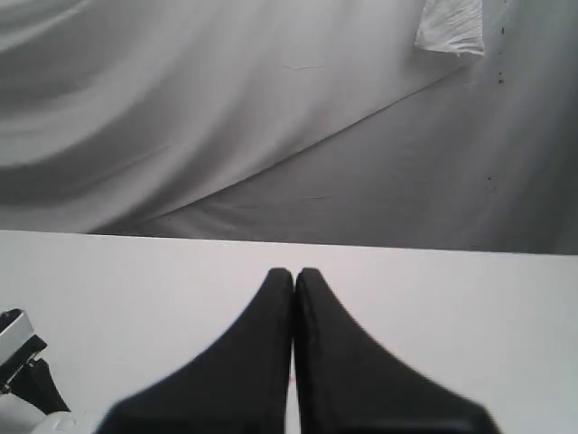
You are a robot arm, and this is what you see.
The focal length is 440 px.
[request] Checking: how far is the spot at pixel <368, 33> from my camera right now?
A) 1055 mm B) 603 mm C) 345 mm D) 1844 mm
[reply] A
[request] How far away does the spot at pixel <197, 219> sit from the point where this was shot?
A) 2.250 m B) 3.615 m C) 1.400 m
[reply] C
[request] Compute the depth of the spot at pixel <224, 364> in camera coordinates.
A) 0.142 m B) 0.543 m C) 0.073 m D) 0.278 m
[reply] C
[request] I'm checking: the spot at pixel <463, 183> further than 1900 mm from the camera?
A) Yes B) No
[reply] B
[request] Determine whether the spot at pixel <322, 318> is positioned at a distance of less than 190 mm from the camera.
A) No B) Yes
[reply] B
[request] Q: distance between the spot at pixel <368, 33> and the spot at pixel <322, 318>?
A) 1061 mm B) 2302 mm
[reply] A
